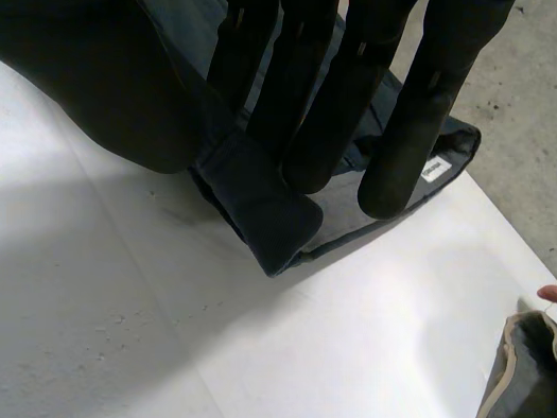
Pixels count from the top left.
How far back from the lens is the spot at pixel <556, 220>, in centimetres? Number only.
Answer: 55.2
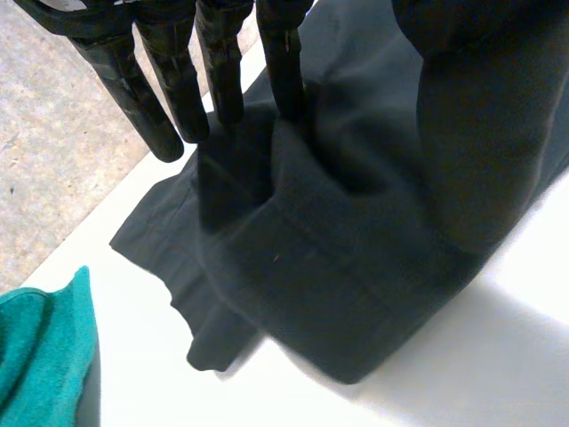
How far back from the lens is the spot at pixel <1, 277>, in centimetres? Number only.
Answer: 52.3
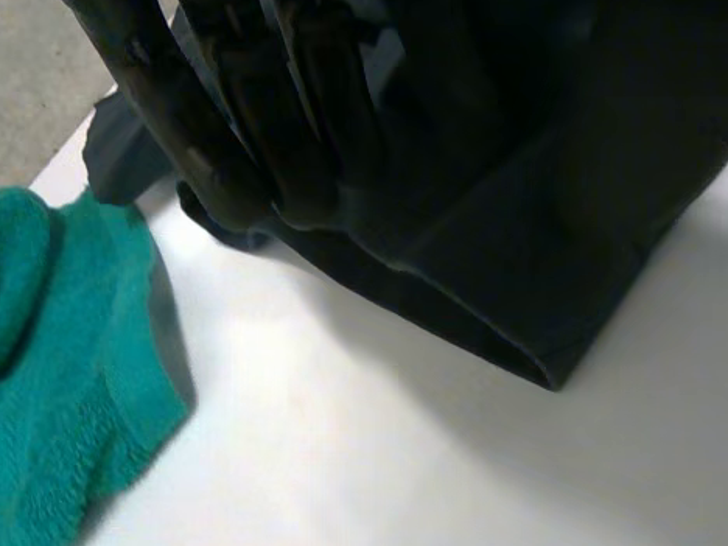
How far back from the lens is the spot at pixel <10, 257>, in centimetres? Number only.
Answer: 34.0
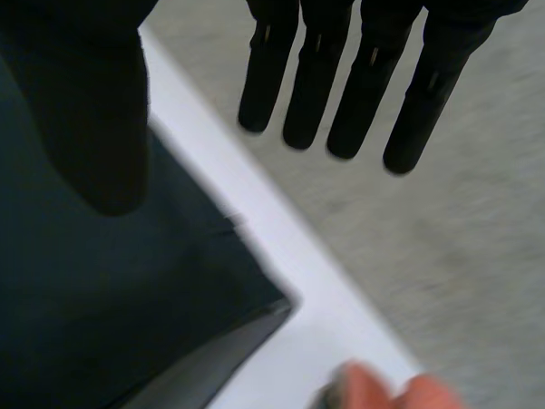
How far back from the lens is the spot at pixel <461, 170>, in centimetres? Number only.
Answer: 54.7
